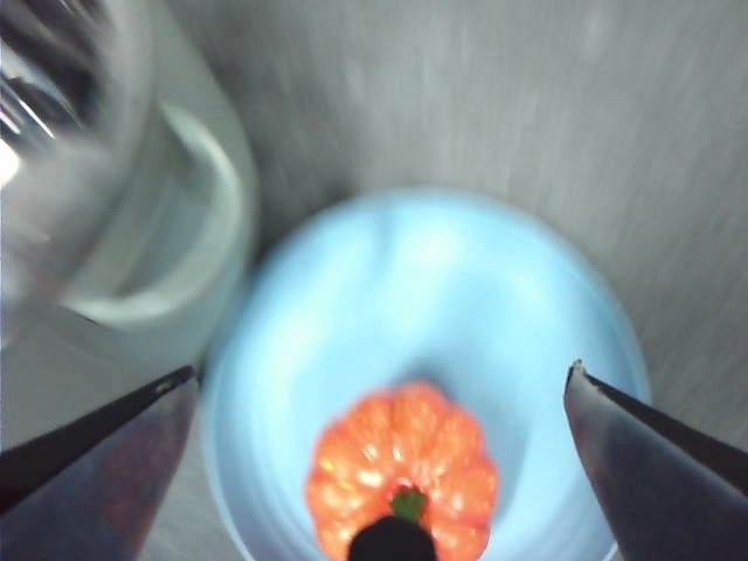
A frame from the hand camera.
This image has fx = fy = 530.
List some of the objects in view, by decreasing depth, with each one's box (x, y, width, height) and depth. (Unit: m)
light blue plate: [205, 189, 444, 372], 0.278 m
orange pumpkin: [306, 382, 193, 179], 0.203 m

